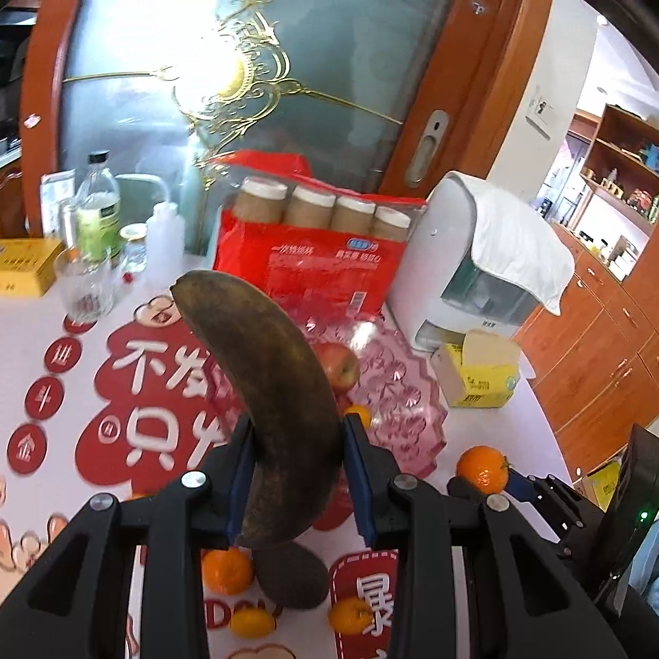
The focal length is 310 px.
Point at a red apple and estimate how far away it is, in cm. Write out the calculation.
Pixel: (340, 362)
Opposite edges: (330, 343), (351, 387)
Size in pixels = √((351 - 330)² + (387 - 343)²) = 49 px
Real size ≈ 5.9 cm
Depth = focal length · real size / size in pixels = 310 · 5.9 / 49 = 37.3 cm
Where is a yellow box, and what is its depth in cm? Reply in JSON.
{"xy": [469, 385], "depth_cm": 40.9}
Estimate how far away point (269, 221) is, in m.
0.350
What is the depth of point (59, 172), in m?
0.383
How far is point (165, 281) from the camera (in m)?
0.451
